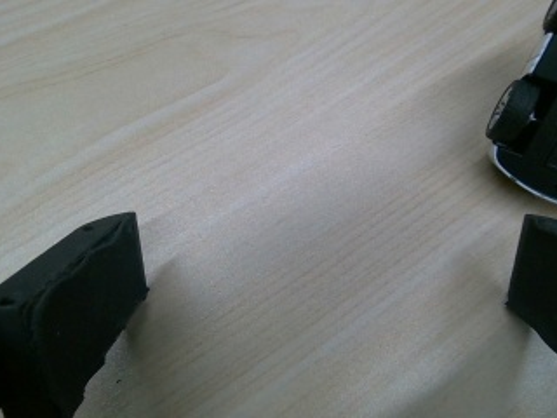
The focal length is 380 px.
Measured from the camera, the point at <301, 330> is 9.5 cm away.
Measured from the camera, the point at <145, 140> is 12.1 cm away.
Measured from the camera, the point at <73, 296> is 6.5 cm away.
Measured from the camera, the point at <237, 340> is 9.4 cm away.
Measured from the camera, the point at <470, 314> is 9.4 cm away.
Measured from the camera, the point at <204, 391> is 9.0 cm away.
